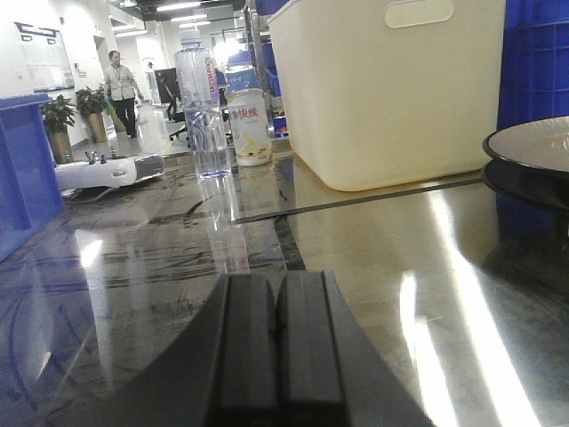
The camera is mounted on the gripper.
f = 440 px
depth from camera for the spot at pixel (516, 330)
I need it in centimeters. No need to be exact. About 26 centimeters.
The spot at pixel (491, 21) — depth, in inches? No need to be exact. About 19 inches.
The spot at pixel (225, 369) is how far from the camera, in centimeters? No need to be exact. About 8 centimeters.
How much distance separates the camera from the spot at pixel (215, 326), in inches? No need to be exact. About 4 inches.
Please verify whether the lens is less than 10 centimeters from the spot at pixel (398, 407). Yep.
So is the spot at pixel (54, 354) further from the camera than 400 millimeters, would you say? Nope.
